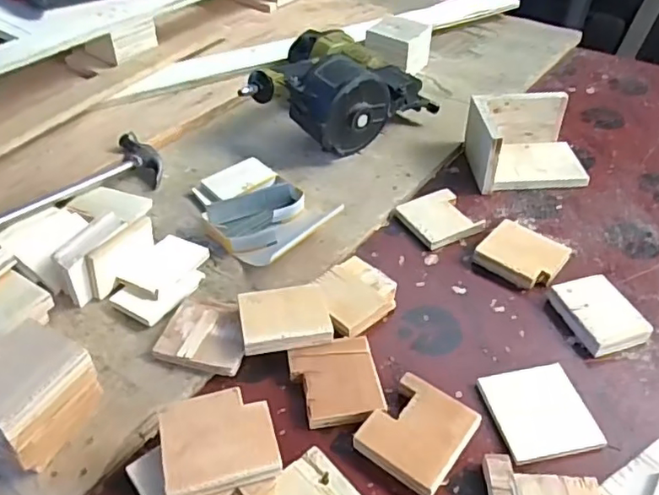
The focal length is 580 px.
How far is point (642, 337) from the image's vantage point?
0.61 m

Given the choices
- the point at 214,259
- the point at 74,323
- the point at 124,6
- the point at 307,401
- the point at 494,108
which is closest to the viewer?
the point at 307,401

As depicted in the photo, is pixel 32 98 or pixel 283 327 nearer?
pixel 283 327

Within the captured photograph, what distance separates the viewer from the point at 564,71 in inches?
41.77

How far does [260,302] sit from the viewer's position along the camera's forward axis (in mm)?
606

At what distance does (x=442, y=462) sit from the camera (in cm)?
50.5

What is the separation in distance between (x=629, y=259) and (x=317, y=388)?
0.42 meters

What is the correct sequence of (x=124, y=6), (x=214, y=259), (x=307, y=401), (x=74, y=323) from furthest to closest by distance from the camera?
(x=124, y=6) → (x=214, y=259) → (x=74, y=323) → (x=307, y=401)

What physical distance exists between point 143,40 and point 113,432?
2.232ft

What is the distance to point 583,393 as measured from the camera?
582 mm

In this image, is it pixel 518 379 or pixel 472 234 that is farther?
pixel 472 234

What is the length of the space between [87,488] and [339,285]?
310 millimetres

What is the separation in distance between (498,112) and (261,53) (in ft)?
1.40

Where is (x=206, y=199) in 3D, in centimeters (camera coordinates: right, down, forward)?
(-16.1, -6.2, 76.4)

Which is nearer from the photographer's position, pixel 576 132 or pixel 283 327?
pixel 283 327

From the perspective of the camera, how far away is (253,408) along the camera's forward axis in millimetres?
495

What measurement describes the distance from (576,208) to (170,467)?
60.3 centimetres

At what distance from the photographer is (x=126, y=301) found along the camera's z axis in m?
0.65

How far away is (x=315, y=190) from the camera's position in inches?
31.57

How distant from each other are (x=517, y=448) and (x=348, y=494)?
0.16 m

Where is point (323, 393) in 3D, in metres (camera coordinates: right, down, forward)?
(-0.006, 0.140, 0.562)

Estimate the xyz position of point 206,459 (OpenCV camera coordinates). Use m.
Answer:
(-0.098, 0.170, 0.467)

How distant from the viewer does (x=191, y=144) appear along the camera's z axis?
0.88 m
